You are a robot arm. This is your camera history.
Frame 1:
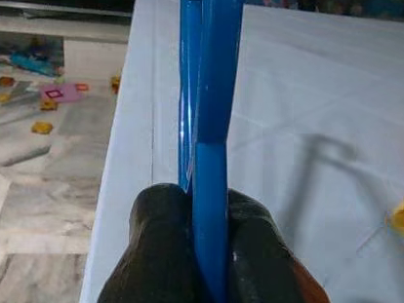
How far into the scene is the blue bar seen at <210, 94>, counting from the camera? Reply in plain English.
Looks like 76 millimetres.
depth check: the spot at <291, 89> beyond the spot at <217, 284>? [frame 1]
Yes.
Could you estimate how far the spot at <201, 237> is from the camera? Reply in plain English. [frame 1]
Roughly 70 millimetres.
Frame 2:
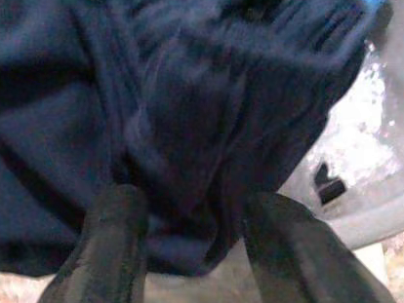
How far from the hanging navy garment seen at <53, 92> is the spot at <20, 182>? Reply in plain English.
I'd say 29 millimetres.
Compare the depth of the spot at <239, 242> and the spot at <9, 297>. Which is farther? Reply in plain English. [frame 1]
My answer is the spot at <9, 297>.
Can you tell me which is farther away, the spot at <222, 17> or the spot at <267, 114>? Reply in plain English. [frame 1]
My answer is the spot at <267, 114>.
